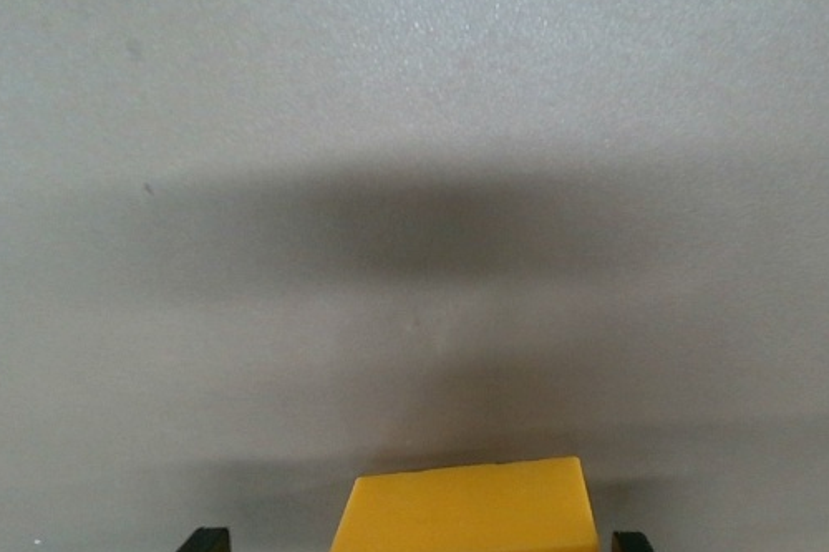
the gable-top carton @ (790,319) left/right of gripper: Gable-top carton not visible.
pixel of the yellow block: (463,536)
